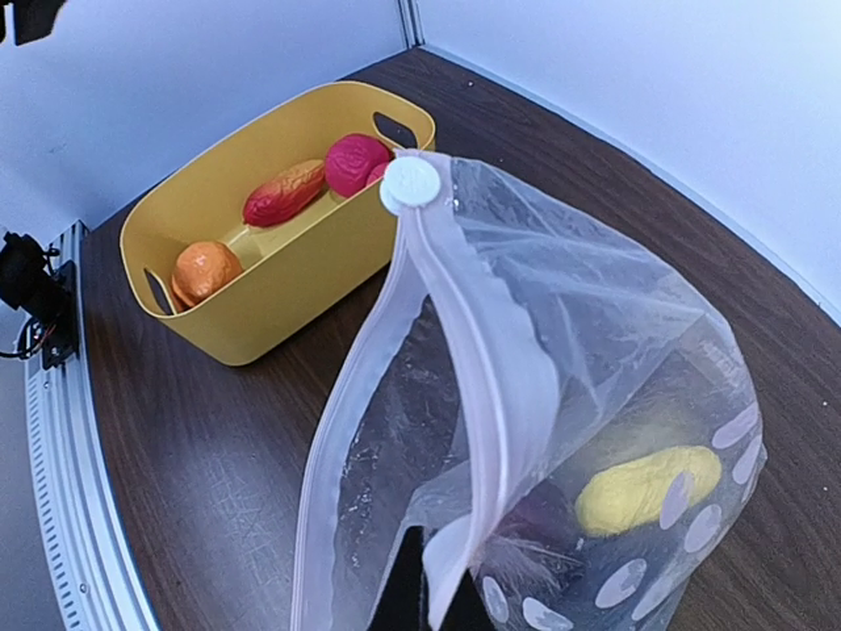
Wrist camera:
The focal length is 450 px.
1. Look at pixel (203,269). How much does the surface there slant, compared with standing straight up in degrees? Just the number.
75
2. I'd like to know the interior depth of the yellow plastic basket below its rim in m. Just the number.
0.11
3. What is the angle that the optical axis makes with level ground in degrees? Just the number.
56
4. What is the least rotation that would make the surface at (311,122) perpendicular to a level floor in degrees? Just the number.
11
